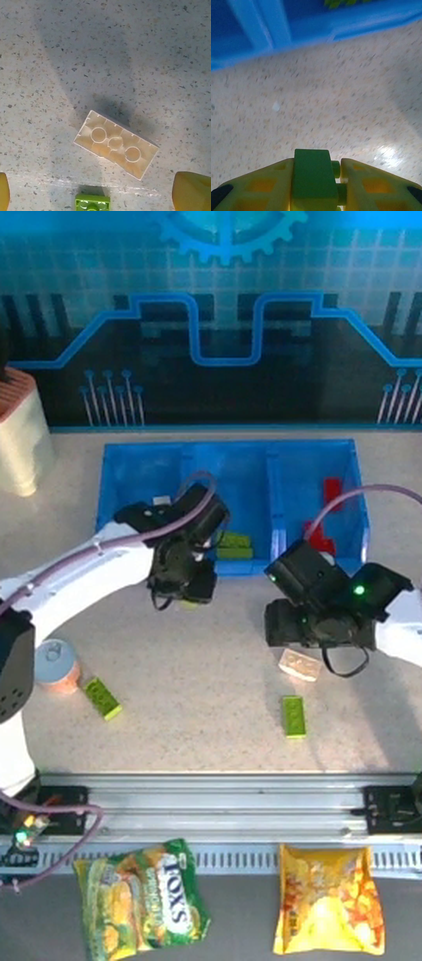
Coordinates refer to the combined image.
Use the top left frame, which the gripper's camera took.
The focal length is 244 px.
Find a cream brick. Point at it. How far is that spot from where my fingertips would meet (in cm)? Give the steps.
Where the fingertips would meet: pixel (90, 185), depth ~ 9.3 cm
Cream brick: pixel (116, 144), depth ~ 20.1 cm
Forward = object depth - fingertip depth = 20.1 - 9.3 = 10.8 cm
Right of the fingertips ~ 2.3 cm
Down from the fingertips ~ 0.7 cm
Total distance = sqrt(forward**2 + right**2 + down**2) = sqrt(10.8**2 + 2.3**2 + 0.7**2) = 11.1 cm
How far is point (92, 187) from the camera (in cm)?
22.7
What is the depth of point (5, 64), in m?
0.23
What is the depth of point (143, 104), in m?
0.22
